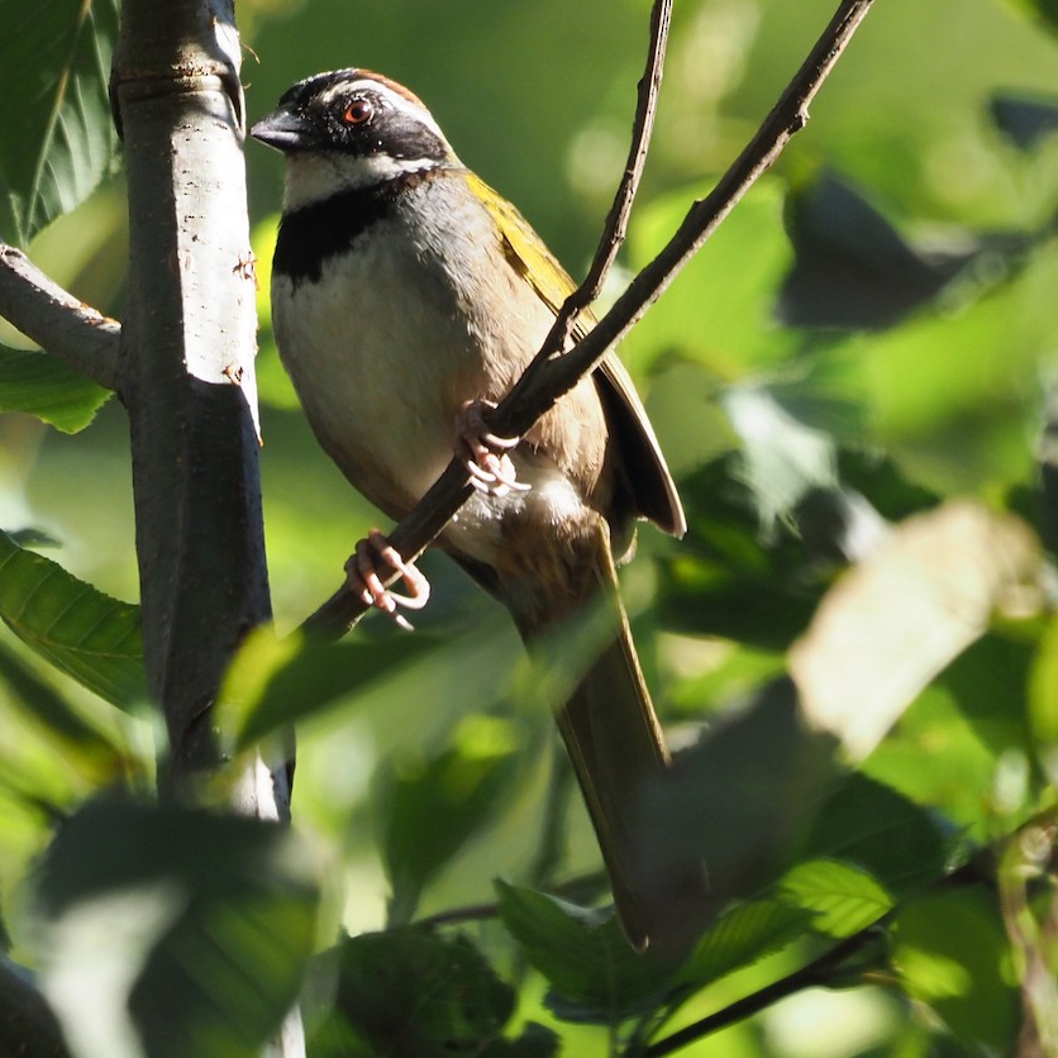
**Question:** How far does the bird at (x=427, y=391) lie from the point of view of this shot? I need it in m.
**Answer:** 0.548 metres

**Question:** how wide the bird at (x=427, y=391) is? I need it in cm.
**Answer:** 6.1 centimetres

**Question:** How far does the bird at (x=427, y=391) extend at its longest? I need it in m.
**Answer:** 0.193 metres

